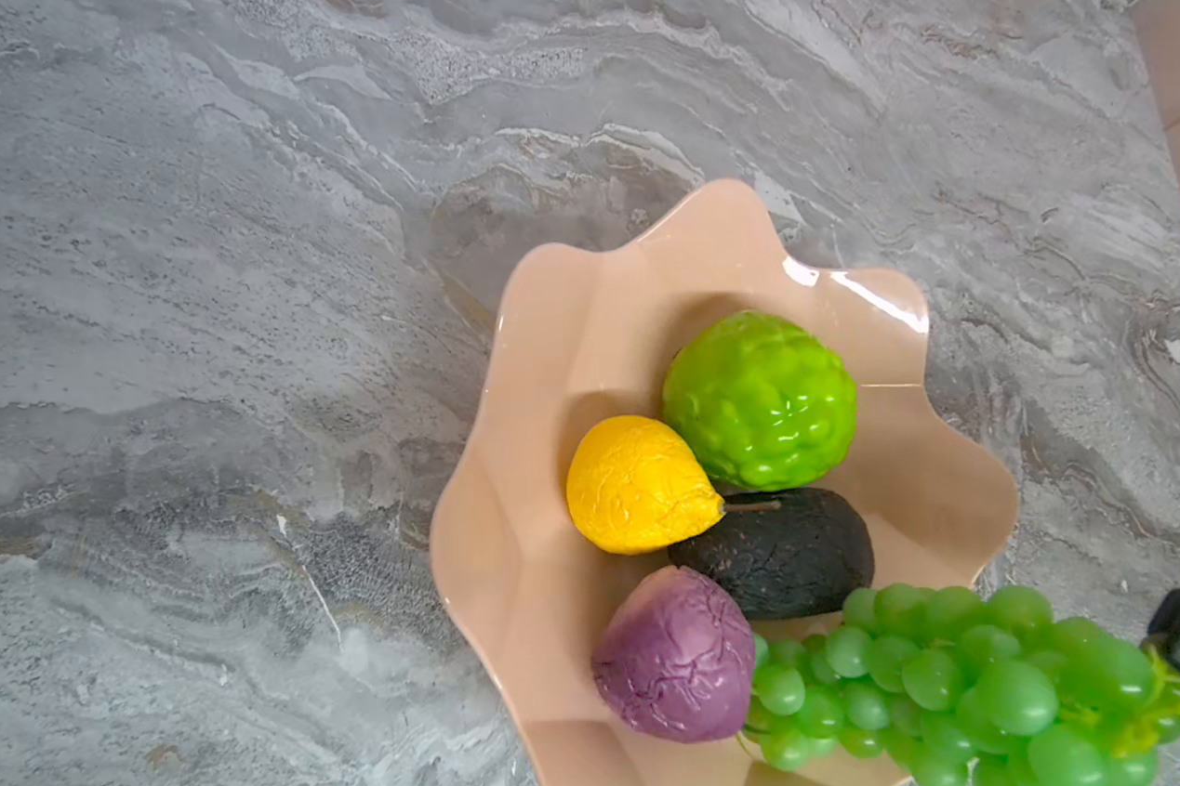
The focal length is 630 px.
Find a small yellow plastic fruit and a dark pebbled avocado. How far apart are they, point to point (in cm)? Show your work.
Small yellow plastic fruit: at (643, 501), depth ≈ 23.0 cm
Dark pebbled avocado: at (786, 555), depth ≈ 24.7 cm
Gap in the image plane ≈ 6.1 cm
Depth gap = 24.7 - 23.0 = 1.7 cm
Distance = sqrt(gap in the image plane^2 + depth gap^2) = sqrt(6.1^2 + 1.7^2) = 6.3 cm
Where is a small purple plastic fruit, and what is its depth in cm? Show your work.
Position in the image: (674, 660)
Edge pixels: (603, 635), (752, 672)
Apparent size = sqrt((752 - 603)^2 + (672 - 635)^2) = 154 px
True size ≈ 5.3 cm
Depth = focal length * true size / apparent size = 630 * 5.3 / 154 = 21.7 cm
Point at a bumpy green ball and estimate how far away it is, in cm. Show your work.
Position in the image: (762, 396)
Edge pixels: (706, 332), (821, 475)
Apparent size = sqrt((821 - 706)^2 + (475 - 332)^2) = 184 px
True size ≈ 6.8 cm
Depth = focal length * true size / apparent size = 630 * 6.8 / 184 = 23.3 cm
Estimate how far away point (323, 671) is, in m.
0.23
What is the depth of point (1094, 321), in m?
0.44
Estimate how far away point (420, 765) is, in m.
0.24
